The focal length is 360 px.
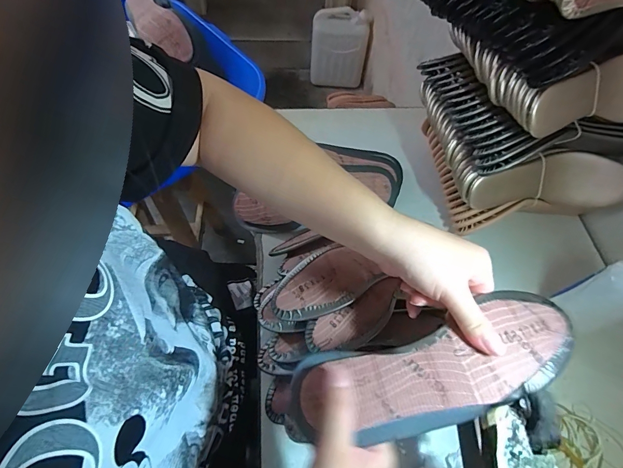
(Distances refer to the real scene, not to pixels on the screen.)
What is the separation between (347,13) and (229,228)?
1136mm

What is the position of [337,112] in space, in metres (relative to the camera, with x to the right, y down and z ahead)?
(0.051, -0.238, 0.708)

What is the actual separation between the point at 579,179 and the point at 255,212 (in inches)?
18.10

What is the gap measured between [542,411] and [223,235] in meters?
1.307

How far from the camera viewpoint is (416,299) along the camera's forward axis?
30.1cm

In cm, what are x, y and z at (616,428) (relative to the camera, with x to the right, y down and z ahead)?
(36.7, 23.4, 43.4)

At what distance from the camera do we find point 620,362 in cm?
46.9

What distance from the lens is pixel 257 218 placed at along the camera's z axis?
548mm

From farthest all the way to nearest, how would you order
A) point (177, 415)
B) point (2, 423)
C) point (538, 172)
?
point (538, 172) > point (177, 415) > point (2, 423)

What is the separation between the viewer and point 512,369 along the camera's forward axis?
27.7cm

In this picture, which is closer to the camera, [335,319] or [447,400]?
[447,400]

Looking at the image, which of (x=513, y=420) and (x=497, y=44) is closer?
(x=513, y=420)

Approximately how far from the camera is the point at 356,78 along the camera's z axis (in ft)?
6.133

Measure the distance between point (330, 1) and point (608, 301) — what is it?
6.599 feet

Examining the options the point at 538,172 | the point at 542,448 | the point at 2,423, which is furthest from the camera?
the point at 538,172

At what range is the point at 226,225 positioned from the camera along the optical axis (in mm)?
1431

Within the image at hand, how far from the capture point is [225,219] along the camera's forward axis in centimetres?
142.1

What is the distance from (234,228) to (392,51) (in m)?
1.062

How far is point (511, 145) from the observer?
41.6 cm

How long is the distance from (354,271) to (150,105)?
0.265 meters

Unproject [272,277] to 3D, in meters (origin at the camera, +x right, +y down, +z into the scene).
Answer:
(-0.054, 0.061, 0.508)

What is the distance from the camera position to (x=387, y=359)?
0.298 metres

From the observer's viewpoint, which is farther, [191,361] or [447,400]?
[191,361]
